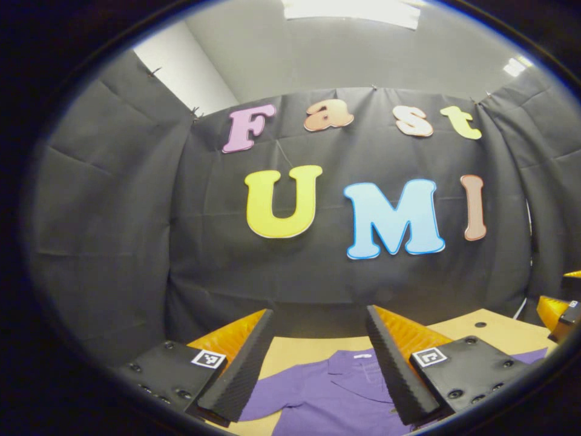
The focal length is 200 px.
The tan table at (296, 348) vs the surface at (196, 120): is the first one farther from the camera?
no
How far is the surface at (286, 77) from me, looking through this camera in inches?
79.5 inches
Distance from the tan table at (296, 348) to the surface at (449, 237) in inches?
30.8 inches
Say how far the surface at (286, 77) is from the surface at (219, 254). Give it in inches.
104.8 inches
